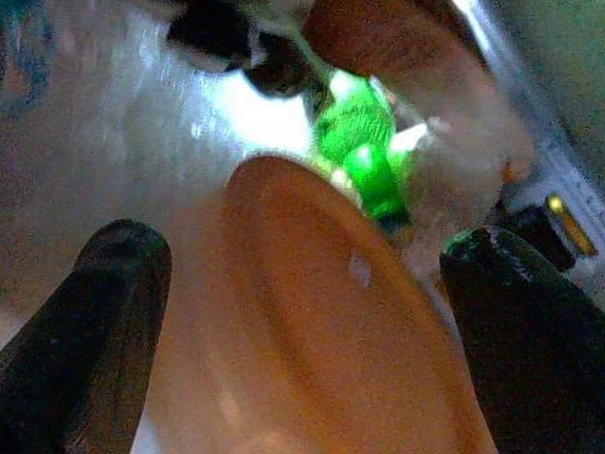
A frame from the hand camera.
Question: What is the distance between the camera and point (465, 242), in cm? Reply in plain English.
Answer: Measured from the camera, point (465, 242) is 9.9 centimeters away.

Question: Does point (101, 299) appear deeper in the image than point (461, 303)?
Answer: Nope

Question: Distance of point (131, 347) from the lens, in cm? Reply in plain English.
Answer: As far as I can tell, point (131, 347) is 7.3 centimeters from the camera.

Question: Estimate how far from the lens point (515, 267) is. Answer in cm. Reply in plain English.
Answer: Point (515, 267) lies at roughly 8.1 centimeters from the camera.

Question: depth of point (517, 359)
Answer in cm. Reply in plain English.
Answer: Relative to the camera, point (517, 359) sits at a depth of 7.8 centimeters.

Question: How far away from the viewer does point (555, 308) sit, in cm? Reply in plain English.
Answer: As far as I can tell, point (555, 308) is 6.9 centimeters from the camera.

